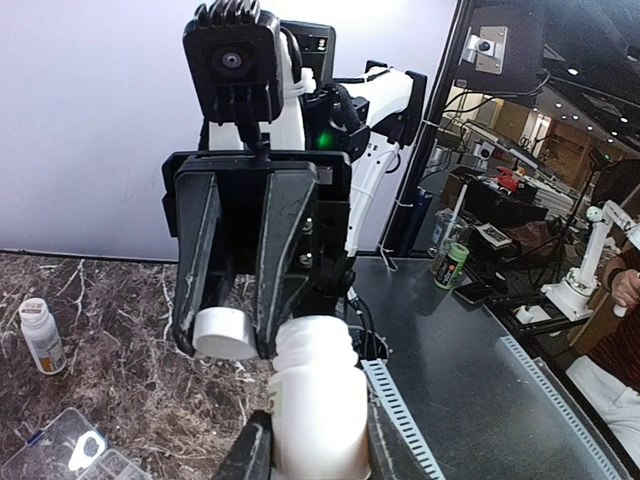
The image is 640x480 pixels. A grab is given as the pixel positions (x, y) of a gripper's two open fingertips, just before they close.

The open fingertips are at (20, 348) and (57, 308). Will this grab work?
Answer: Yes

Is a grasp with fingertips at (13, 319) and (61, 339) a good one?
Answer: Yes

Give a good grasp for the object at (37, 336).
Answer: [[15, 336], [61, 318]]

